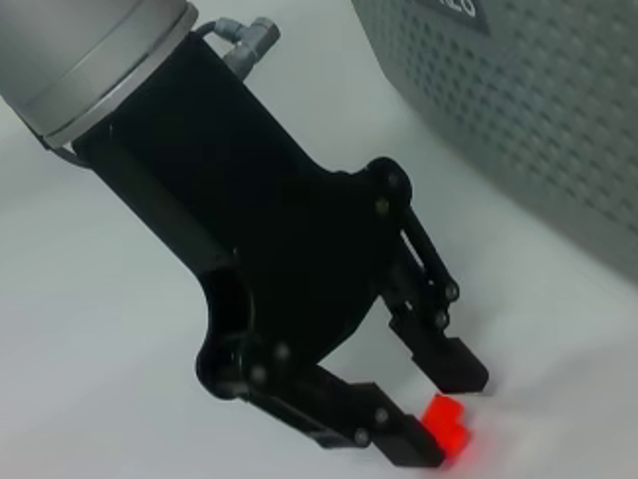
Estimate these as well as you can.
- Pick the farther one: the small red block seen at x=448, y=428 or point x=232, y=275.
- the small red block seen at x=448, y=428
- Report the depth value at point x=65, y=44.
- ~0.287 meters
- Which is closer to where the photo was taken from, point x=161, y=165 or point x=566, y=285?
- point x=161, y=165
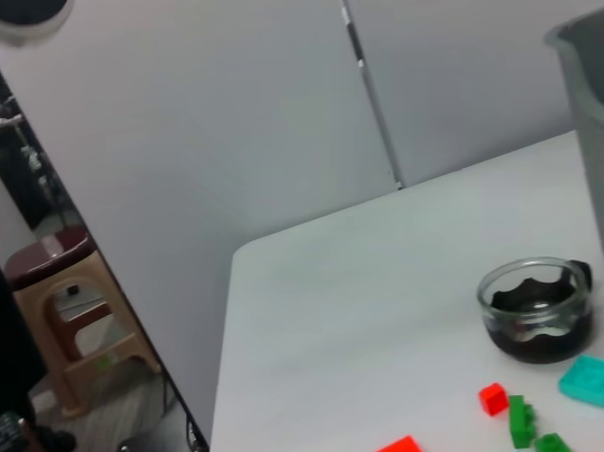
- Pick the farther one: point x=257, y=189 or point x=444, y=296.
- point x=257, y=189
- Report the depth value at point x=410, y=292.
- ~0.619 meters
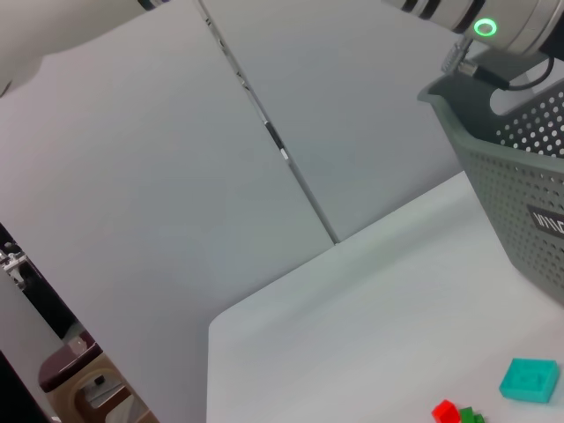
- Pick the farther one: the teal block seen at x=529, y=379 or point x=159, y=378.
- point x=159, y=378
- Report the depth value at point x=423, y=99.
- ~0.468 meters
